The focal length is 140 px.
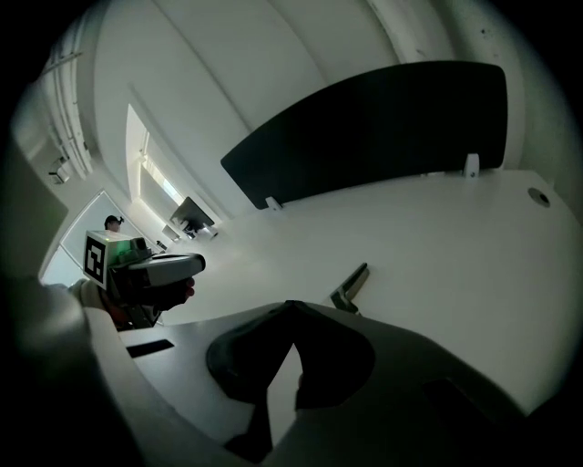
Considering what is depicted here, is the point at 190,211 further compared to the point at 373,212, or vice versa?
the point at 190,211

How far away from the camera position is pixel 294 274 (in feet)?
0.874

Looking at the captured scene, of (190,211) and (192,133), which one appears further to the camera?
(190,211)

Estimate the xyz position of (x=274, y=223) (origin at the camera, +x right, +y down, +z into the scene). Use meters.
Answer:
(-0.062, -0.027, 0.447)

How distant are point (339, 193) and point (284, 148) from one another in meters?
0.193

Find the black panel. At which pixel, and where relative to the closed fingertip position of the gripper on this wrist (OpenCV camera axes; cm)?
[364,137], offset (16.1, -25.6, 13.6)

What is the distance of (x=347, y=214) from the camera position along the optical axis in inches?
11.95

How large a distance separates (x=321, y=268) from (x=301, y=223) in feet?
0.500

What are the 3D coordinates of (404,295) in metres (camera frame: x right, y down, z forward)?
(0.148, 0.087, 0.144)

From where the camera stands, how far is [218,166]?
55.5 centimetres

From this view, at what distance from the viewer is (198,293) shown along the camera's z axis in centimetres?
38.4

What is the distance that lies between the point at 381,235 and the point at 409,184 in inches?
6.67

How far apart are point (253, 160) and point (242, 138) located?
16.5 cm

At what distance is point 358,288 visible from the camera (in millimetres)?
183

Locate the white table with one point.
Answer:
[438, 236]

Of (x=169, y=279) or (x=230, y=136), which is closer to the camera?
(x=169, y=279)

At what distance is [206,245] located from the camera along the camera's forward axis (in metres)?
0.656

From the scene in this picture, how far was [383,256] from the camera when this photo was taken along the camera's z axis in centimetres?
19.8

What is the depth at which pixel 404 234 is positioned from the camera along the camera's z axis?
20.0 cm
